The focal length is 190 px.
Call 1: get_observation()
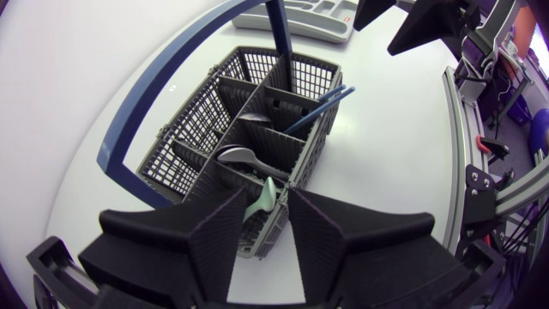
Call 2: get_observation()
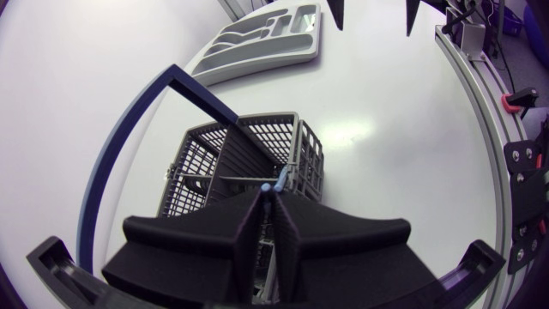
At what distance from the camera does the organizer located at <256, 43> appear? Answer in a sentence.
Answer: The camera depth at the organizer located at <256, 43> is 0.439 metres.
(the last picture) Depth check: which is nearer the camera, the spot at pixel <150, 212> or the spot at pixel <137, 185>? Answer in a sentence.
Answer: For the spot at pixel <150, 212> versus the spot at pixel <137, 185>, closer to the camera is the spot at pixel <150, 212>.
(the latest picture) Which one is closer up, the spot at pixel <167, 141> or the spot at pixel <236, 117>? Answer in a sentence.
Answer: Between the spot at pixel <167, 141> and the spot at pixel <236, 117>, the one closer to the camera is the spot at pixel <236, 117>.
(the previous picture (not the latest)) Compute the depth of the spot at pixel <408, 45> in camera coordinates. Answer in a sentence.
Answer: The distance from the camera to the spot at pixel <408, 45> comes out to 0.125 metres.
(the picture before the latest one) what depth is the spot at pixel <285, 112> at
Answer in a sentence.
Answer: The camera sees the spot at pixel <285, 112> at a depth of 0.225 metres.
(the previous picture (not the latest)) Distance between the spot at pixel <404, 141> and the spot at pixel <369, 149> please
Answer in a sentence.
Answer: The segment joining the spot at pixel <404, 141> and the spot at pixel <369, 149> has a length of 0.073 metres.
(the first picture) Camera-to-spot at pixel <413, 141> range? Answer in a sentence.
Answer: The spot at pixel <413, 141> appears at a camera distance of 0.263 metres.
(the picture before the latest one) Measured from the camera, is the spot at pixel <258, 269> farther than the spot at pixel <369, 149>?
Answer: no
